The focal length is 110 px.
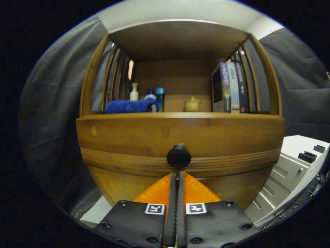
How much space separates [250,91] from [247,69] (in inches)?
4.46

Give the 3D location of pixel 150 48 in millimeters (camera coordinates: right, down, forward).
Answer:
(-94, -460, 471)

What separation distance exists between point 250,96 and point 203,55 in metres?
0.395

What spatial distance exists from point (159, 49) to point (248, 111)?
559 millimetres

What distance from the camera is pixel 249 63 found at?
289 mm

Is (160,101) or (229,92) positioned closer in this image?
(229,92)

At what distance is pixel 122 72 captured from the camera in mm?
487

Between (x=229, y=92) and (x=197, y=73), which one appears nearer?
(x=229, y=92)

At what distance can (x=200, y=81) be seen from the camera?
574mm

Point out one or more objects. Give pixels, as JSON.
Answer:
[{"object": "drawer knob", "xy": [178, 155]}, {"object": "wooden cabinet", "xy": [180, 134]}]

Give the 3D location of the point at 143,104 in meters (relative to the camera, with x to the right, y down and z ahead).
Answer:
(-0.072, -0.072, 0.363)

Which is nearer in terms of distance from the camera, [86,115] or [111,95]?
[86,115]

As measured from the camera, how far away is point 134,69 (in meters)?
0.626

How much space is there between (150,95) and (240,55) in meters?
0.496

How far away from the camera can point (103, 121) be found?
0.194 meters

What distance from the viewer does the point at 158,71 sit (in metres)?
0.614

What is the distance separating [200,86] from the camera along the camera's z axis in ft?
1.884

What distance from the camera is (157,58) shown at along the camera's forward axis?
1.924ft
